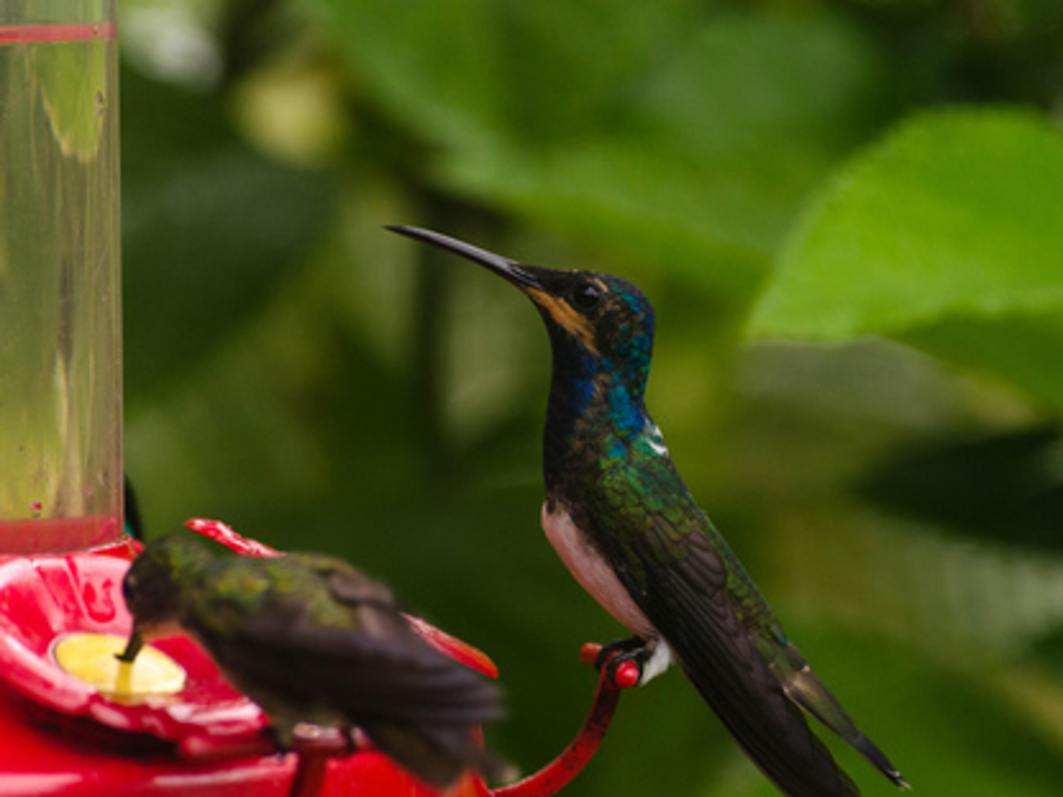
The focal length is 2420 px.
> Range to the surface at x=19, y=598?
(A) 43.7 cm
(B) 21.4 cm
A
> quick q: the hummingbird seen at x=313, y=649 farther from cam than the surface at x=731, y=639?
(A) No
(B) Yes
A
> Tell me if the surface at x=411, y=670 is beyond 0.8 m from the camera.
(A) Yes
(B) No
B
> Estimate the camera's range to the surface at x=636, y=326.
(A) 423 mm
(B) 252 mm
A
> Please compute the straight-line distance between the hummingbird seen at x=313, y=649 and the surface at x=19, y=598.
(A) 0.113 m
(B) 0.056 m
A
